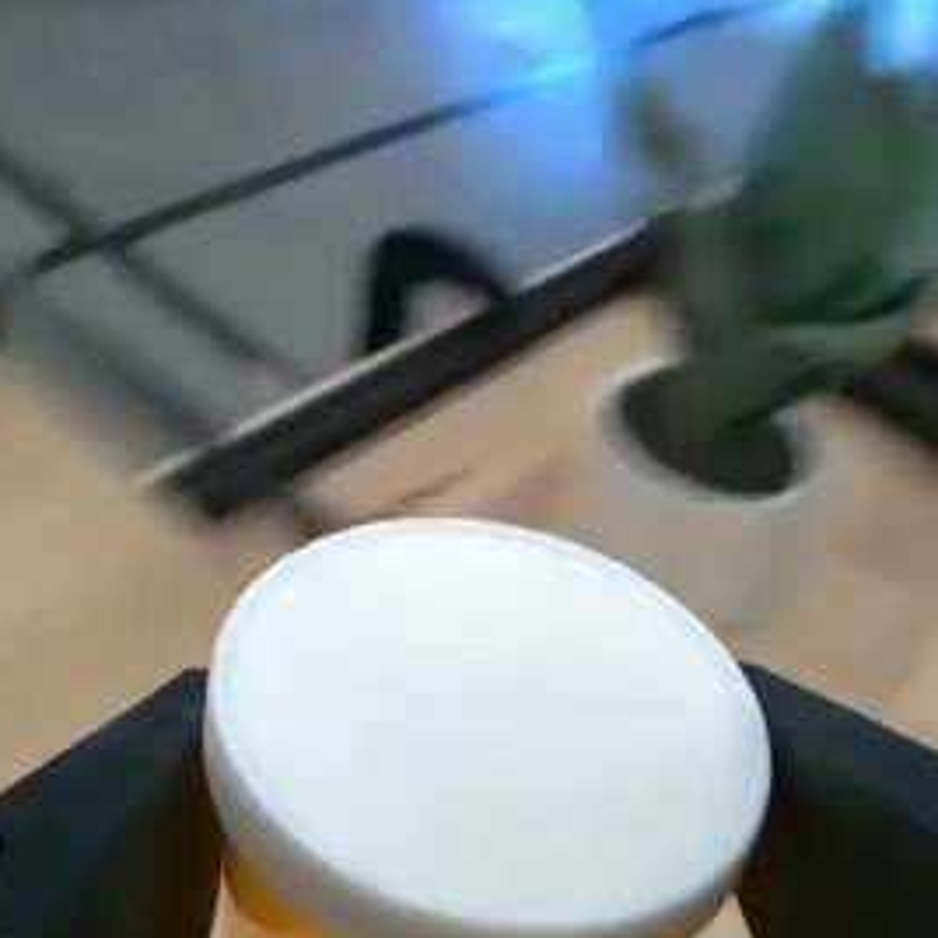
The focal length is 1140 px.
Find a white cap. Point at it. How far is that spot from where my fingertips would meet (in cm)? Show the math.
Where the fingertips would meet: at (466, 721), depth: about 11.0 cm
White cap: at (484, 743), depth: about 8.5 cm
Ahead = object depth - fingertip depth = 8.5 - 11.0 = -2.5 cm
Right of the fingertips: about -0.1 cm
Down from the fingertips: about -0.2 cm
Total distance = sqrt(ahead^2 + right^2 + down^2) = sqrt((-2.5)^2 + (-0.1)^2 + (-0.2)^2) = 2.5 cm
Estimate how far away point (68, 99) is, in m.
2.576
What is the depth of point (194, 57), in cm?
279.6
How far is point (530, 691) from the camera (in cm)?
9.0
